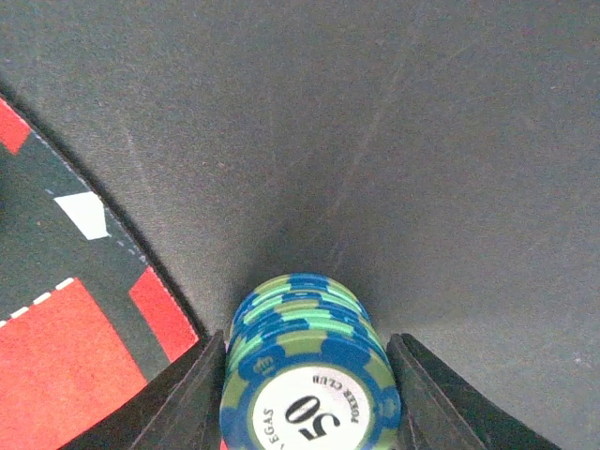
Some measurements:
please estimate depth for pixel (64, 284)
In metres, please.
0.095m
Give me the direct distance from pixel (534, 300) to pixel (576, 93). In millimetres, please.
57mm
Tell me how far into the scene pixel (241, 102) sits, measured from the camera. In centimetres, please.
8.9cm
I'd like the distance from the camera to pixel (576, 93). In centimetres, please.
9.3cm
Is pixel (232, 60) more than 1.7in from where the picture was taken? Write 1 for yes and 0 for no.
1
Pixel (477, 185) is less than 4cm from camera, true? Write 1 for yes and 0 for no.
0
